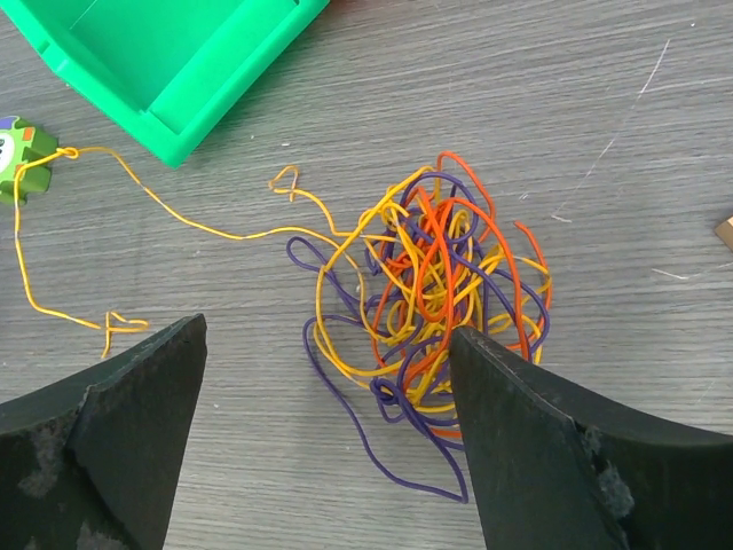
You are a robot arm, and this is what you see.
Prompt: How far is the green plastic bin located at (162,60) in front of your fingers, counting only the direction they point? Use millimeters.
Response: 217 millimeters.

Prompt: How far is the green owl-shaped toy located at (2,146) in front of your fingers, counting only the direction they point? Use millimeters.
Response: 177 millimeters.

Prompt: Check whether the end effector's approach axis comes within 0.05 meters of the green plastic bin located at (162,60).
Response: Nope.

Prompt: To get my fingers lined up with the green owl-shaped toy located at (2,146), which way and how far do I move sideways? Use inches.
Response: Looks like 8.2 inches to the left.

